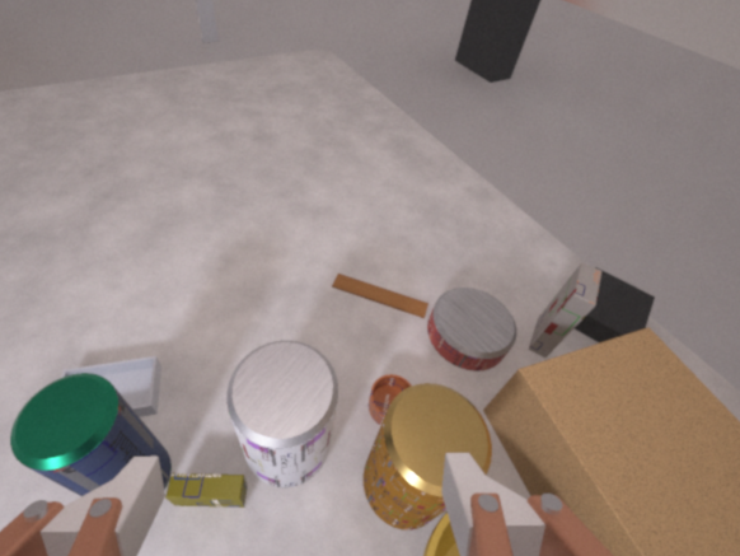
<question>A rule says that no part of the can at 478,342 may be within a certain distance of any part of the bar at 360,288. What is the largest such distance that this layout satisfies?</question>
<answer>4 mm</answer>
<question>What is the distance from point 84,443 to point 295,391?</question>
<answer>118 mm</answer>
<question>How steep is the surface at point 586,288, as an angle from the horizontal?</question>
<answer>0 degrees</answer>
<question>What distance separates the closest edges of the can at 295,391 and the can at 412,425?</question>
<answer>32 mm</answer>
